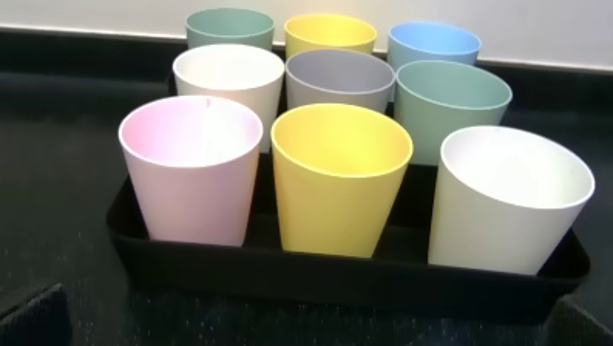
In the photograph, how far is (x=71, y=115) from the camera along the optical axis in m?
0.449

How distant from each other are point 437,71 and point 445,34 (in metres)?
0.081

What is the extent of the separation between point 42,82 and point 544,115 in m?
0.503

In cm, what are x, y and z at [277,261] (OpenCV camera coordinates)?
(-1.6, 4.7, 26.5)

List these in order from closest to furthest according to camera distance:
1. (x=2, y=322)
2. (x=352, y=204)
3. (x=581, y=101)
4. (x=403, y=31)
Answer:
(x=2, y=322) < (x=352, y=204) < (x=403, y=31) < (x=581, y=101)

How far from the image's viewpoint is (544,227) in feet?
0.816

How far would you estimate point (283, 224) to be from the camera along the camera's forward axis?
11.16 inches

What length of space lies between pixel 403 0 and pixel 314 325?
1.052 feet

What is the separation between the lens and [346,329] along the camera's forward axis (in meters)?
0.279

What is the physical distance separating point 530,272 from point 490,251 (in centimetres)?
3.0

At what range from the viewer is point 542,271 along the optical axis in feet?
1.026

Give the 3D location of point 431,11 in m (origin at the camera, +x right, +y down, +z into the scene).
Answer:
(0.116, -0.150, 0.469)

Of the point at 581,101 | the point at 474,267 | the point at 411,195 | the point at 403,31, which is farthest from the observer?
the point at 581,101

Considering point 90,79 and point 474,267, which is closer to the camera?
point 474,267

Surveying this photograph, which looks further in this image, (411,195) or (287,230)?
(411,195)

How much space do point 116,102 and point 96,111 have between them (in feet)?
0.076

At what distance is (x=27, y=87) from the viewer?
48.8 cm

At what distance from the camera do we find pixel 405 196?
340mm

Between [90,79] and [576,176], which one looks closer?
[576,176]

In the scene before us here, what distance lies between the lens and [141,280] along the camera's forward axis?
0.922 feet

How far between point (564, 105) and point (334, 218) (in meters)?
0.347

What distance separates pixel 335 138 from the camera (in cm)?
30.3

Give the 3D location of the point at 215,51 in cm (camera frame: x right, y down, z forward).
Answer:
(-6.7, -8.9, 36.2)
